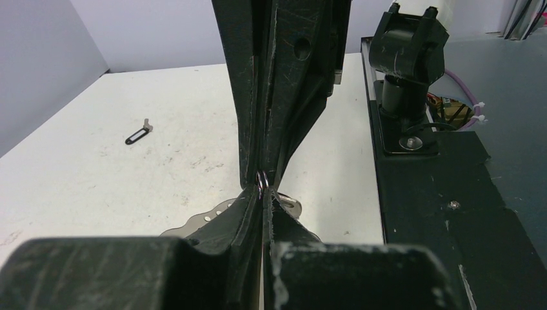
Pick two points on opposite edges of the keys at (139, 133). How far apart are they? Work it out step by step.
Physical span ≈ 5.2 cm
Endpoints: (130, 144), (148, 124)
Span in pixels = sqrt((148 - 130)^2 + (144 - 124)^2) = 27 px
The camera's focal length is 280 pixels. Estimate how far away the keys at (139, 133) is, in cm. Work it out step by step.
Distance from the camera = focal length * physical span / span in pixels = 280 * 5.2 / 27 = 53.9 cm
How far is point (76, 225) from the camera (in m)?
0.387
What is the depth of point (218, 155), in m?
0.445
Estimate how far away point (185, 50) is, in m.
0.758
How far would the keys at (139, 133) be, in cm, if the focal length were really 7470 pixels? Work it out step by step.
Distance from the camera = focal length * physical span / span in pixels = 7470 * 5.2 / 27 = 1438.7 cm
